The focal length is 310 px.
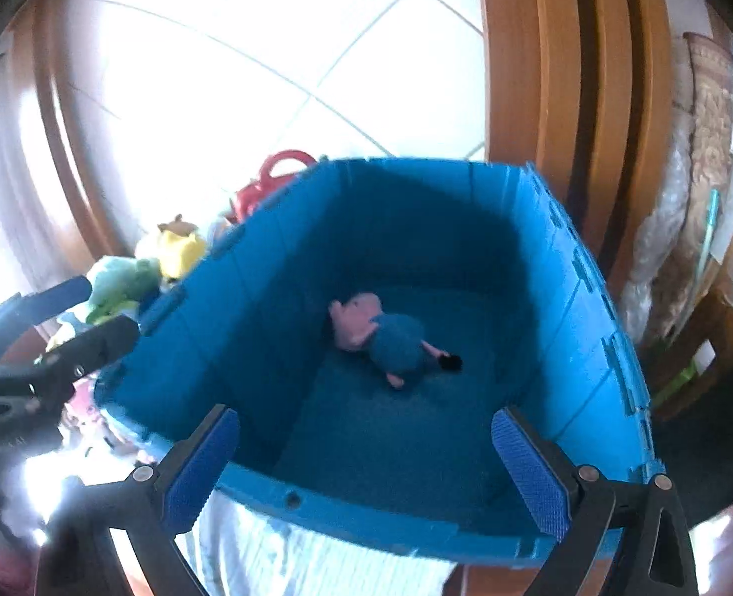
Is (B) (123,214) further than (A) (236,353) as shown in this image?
Yes

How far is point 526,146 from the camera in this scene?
572 millimetres

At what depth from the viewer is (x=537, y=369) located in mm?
301

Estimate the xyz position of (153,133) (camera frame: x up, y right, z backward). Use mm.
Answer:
(578, -718, -752)

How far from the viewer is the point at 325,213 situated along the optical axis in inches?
21.16

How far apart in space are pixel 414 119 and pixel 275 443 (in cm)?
76.5

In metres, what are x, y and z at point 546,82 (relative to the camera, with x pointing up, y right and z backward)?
(0.458, 0.369, -0.441)

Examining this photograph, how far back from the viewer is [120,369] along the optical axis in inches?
7.40

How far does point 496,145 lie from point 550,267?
0.425 m

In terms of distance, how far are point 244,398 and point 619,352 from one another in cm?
38.6

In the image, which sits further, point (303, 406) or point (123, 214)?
point (123, 214)

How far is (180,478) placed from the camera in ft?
0.204

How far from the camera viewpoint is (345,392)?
0.494 meters

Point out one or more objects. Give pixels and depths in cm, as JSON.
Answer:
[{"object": "pale striped cloth", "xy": [303, 566], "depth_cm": 28.5}]

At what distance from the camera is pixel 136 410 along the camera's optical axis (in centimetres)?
19.6

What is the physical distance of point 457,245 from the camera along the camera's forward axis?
59.8 centimetres

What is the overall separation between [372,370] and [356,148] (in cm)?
58.0

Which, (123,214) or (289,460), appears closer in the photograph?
(289,460)
